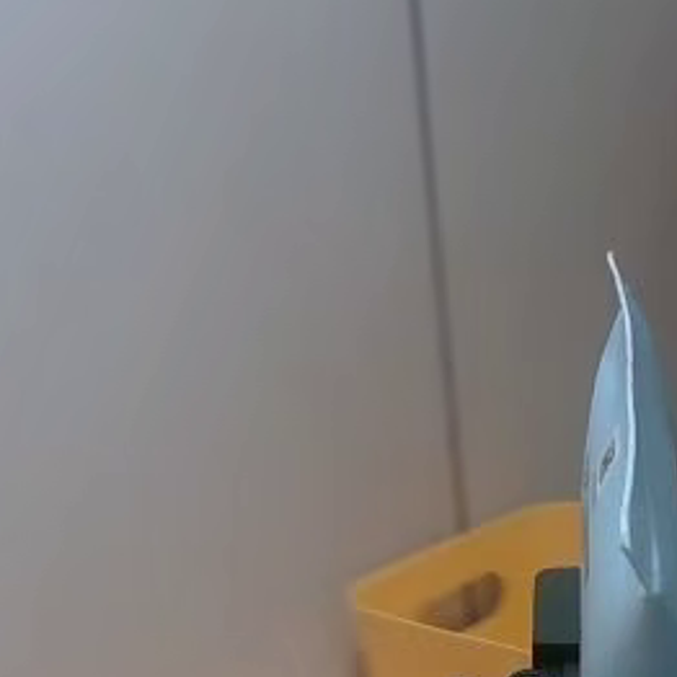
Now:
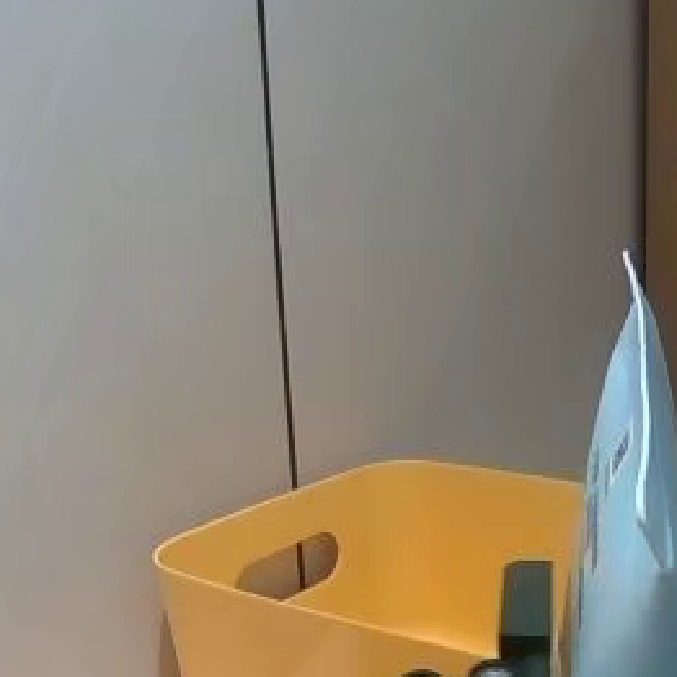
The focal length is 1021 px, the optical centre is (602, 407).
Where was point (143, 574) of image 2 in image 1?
[343, 612]
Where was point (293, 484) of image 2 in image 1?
[462, 528]
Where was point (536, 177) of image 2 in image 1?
[669, 230]
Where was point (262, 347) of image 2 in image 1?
[433, 404]
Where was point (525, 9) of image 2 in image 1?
[654, 75]
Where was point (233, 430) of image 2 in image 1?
[411, 480]
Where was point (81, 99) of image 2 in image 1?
[282, 197]
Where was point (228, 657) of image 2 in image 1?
out of view
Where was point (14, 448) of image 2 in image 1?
[235, 503]
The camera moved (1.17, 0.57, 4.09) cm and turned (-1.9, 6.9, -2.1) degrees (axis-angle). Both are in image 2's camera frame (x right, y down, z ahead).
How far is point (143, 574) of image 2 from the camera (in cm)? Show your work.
In image 1: (343, 612)
Lens distortion: small
Without the rotation = (343, 612) rotated by (1.9, -6.9, 2.1) degrees = (202, 572)
Shift in x = 202 - 143 = 59 px
Pixels from centre = 202 - 602 = -400 px
Depth = (focal length * move right - pixels from centre * move ahead) / shift = (1021 * 1.17 - (-400) * 4.09) / 59 = (1194.57 - (-1636)) / 59 = 2830.57 / 59 = 48.0 cm
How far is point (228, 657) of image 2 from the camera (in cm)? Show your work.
In image 1: out of view, so can't triangulate
Depth ~ 45.3 cm
